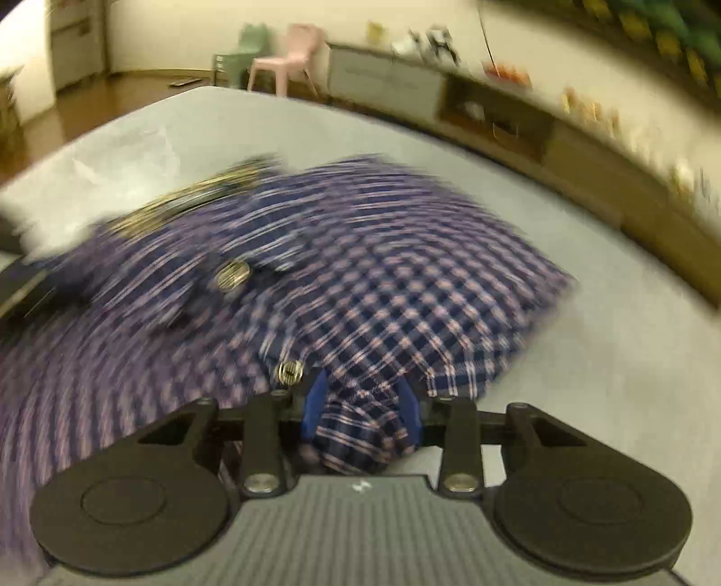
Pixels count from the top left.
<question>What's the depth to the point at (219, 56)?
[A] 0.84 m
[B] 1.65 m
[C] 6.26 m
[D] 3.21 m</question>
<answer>[B]</answer>
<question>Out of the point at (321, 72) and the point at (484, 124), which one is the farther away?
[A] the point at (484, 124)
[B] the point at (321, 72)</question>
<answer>[B]</answer>
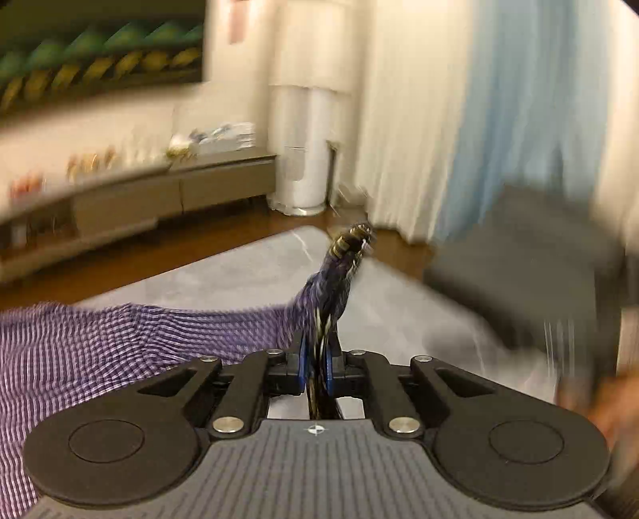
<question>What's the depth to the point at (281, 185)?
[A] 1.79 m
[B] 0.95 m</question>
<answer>[A]</answer>
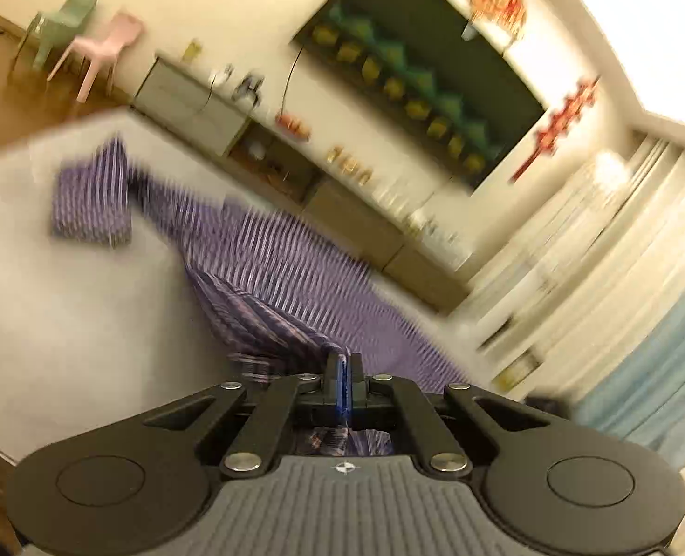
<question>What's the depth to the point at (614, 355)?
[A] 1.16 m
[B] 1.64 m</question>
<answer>[B]</answer>
